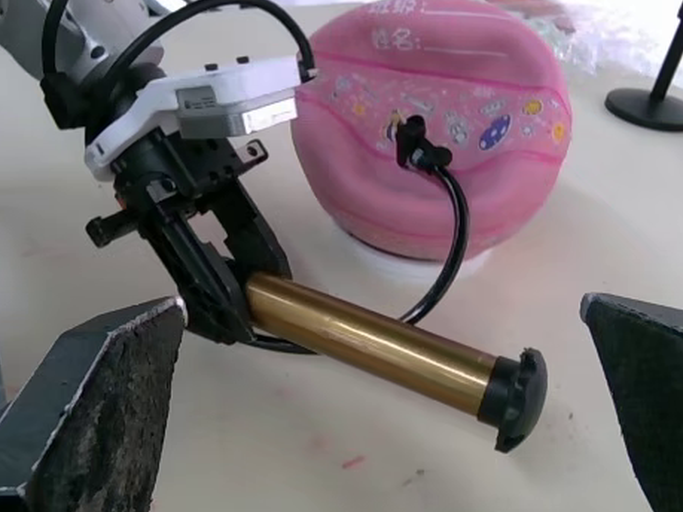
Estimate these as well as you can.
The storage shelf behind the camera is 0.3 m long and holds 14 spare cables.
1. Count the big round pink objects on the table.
There is one big round pink object.
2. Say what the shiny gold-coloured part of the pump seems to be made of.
It seems to be made of metal.
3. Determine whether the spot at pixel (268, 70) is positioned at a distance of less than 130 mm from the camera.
no
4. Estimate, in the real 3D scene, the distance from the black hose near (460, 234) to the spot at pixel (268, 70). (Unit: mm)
about 121 mm
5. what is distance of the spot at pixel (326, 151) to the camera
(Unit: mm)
about 342 mm
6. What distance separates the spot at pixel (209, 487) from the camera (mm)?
about 238 mm
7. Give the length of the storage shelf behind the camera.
The storage shelf is 0.3 m long.
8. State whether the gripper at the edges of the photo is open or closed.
It is open.
